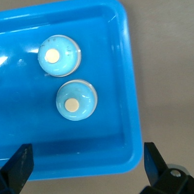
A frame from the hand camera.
Input: How far should the jaws open to grab the bells seen at 59,56?
Output: ~0.063 m.
Input: Guess how far the bells seen at 59,56 is from the lens.
Output: ~0.264 m.
